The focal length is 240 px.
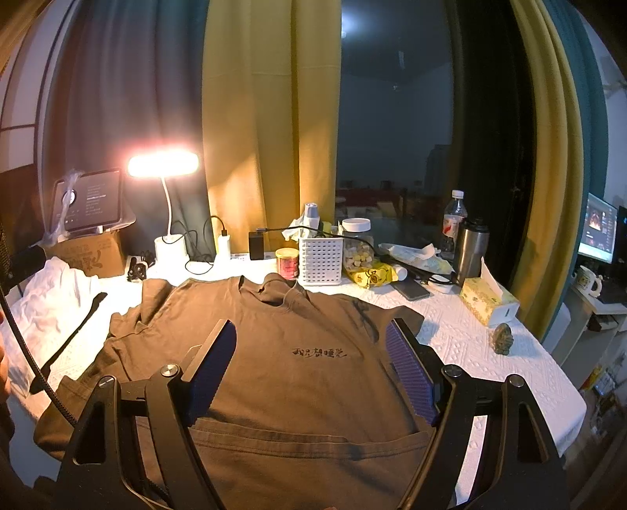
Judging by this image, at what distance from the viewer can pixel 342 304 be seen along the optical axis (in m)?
0.443

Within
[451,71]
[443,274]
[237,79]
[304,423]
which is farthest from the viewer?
[451,71]

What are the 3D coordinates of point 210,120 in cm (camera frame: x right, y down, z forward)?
(-23.7, -31.9, 47.0)

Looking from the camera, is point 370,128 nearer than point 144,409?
No

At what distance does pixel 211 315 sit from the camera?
1.376 feet

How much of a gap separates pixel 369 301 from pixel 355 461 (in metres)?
0.334

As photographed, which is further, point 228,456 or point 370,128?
point 370,128

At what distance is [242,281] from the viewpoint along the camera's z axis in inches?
21.07

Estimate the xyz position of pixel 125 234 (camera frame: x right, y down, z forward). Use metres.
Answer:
(-0.558, -0.066, 0.570)

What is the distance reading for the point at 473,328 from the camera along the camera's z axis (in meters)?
0.374

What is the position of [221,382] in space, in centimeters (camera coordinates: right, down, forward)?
(-12.3, 17.4, 28.5)

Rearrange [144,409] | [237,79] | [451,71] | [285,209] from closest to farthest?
[144,409] → [237,79] → [285,209] → [451,71]

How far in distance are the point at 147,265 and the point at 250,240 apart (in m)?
0.309

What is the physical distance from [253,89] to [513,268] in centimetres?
89.3

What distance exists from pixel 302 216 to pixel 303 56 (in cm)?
37.9

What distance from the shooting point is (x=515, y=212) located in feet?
2.175

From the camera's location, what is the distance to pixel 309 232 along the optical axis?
52.9cm

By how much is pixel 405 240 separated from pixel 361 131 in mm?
443

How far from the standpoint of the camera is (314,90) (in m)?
0.426

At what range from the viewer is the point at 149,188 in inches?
20.63

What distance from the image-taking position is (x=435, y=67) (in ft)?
2.246

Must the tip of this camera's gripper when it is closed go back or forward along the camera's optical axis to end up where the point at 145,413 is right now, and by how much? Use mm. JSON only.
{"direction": "back", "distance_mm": 74}

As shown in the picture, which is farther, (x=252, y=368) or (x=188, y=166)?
(x=188, y=166)

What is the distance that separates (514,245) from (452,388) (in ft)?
3.030

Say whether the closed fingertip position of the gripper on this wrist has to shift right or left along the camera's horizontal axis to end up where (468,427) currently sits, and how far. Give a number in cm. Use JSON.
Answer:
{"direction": "right", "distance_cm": 4.3}

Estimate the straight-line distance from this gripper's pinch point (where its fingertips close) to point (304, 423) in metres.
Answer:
0.194

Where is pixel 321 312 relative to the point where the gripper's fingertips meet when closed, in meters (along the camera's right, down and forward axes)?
(0.017, 0.067, 0.305)
